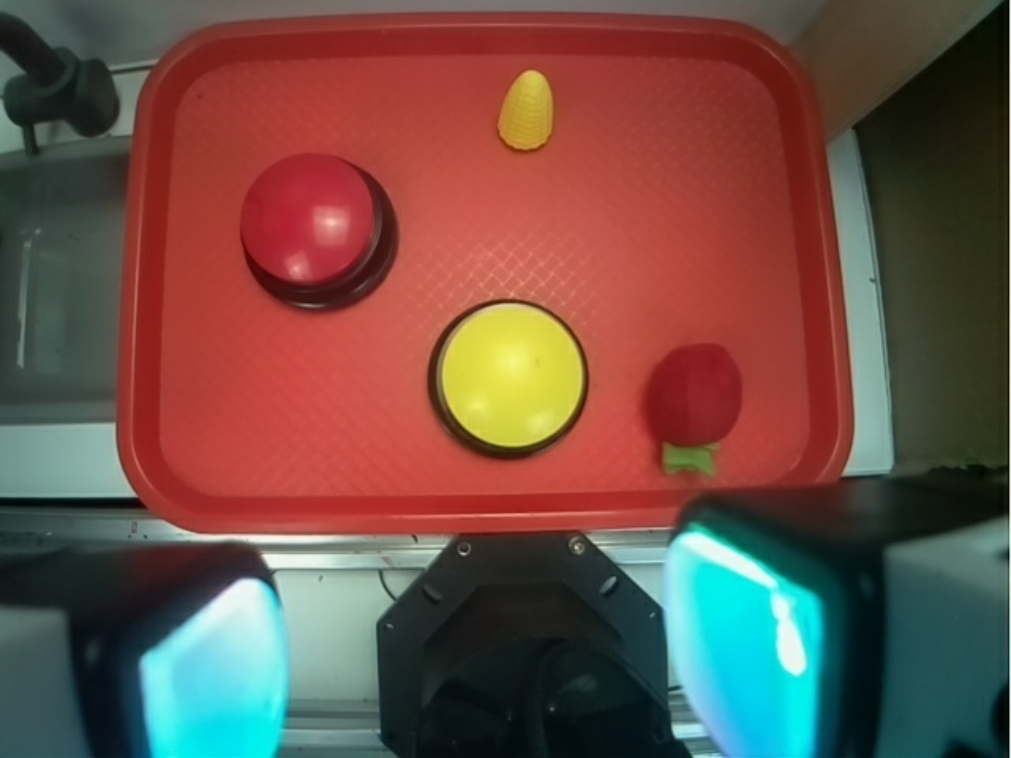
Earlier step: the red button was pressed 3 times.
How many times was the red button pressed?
3 times
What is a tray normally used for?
Carrying or holding items
Along its longest axis, how long is the small fuzzy strawberry toy located at (694, 397)? Answer in a sentence.
I'd put the small fuzzy strawberry toy located at (694, 397) at 71 mm.
To grasp the small yellow corn toy located at (526, 109), what opening width is needed? Tell me briefly.
I'd say 29 mm.
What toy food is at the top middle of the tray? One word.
Corn
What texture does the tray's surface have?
It has a fine crisscross, woven-looking texture.
Width of the yellow button located at (511, 376) please. Tell me briefly.
Best guess: 80 mm.
